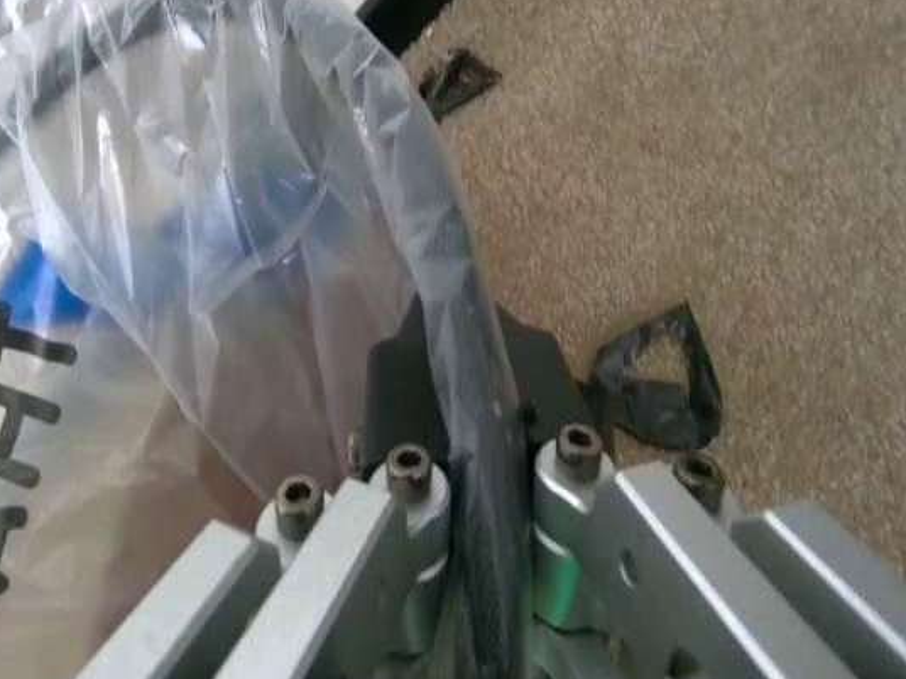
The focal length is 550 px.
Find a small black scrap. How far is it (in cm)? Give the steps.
Location: (458, 78)
Edges: (443, 56), (469, 99)
Size in pixels = √((469 - 443)² + (99 - 56)²) = 50 px
True size ≈ 3.8 cm
Distance from the camera = focal length × true size / size in pixels = 550 × 3.8 / 50 = 41.8 cm
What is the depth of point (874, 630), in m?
0.062
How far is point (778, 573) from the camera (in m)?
0.074
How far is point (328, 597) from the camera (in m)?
0.067
